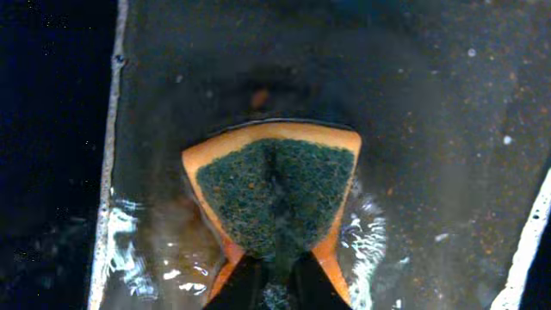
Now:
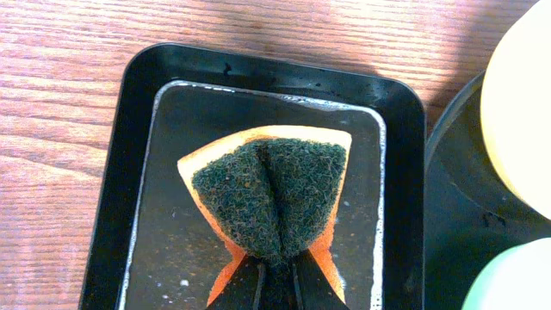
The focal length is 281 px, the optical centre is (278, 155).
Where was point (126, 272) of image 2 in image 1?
hidden
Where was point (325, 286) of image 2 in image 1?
on the gripper
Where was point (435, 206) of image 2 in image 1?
out of view
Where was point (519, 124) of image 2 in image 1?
out of view
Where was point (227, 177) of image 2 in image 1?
moved
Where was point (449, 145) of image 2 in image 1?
out of view
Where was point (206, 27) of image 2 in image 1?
out of view
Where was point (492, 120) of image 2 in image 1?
out of view
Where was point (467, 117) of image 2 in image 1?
out of view
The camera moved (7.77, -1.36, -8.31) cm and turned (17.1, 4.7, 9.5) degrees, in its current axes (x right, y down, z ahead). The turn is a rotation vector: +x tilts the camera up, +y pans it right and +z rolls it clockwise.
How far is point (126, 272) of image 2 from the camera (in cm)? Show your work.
In image 1: hidden, so can't triangulate
Depth by eye ≈ 17.3 cm
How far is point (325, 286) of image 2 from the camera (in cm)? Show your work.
In image 1: it moves with the camera, so can't triangulate
Depth by eye ≈ 6.3 cm
